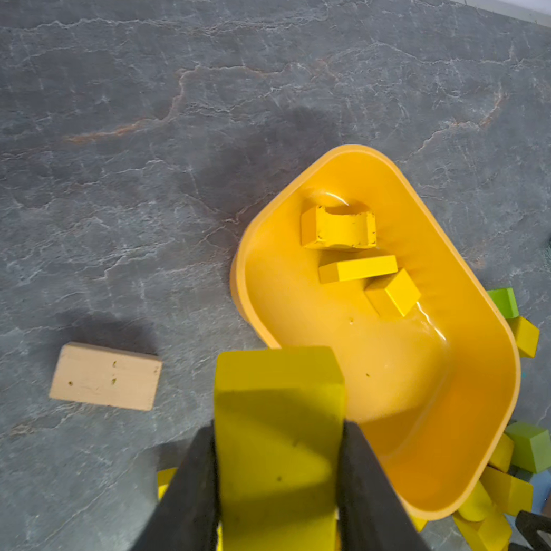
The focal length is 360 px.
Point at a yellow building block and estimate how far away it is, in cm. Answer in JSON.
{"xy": [279, 414], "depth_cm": 8.0}
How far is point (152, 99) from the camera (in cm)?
28.5
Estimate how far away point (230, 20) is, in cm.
32.2
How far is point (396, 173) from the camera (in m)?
0.276
